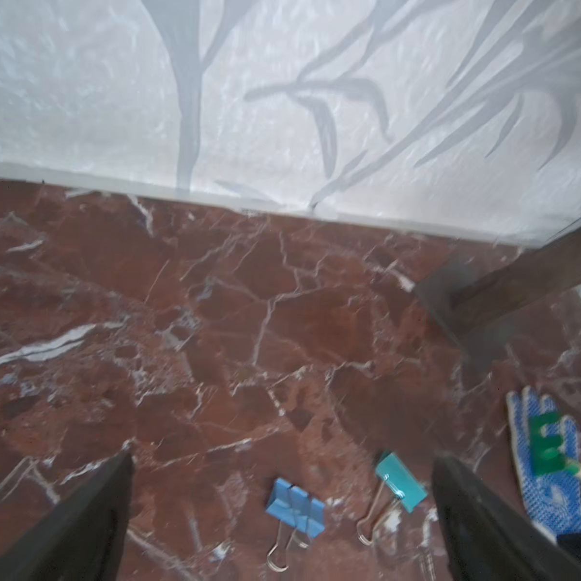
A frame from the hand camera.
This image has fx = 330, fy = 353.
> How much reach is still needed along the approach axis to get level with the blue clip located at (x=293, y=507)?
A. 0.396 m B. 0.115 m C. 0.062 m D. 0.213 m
B
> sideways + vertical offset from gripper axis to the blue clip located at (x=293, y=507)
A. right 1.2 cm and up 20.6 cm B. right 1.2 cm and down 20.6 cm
B
